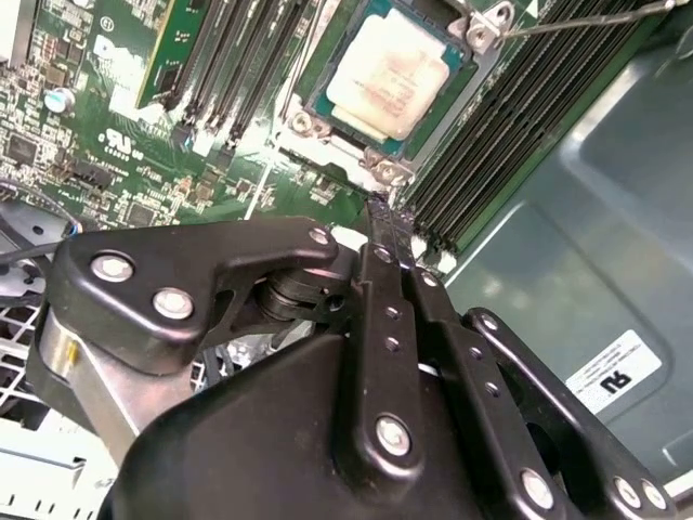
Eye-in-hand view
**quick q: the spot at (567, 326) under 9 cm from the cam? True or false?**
false

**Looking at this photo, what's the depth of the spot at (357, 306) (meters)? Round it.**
0.09 m

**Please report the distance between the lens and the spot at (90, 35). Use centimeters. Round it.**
18 cm

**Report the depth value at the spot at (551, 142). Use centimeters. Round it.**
21 cm

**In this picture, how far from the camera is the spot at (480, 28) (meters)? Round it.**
0.18 m

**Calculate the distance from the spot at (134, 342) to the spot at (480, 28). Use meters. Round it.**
0.18 m

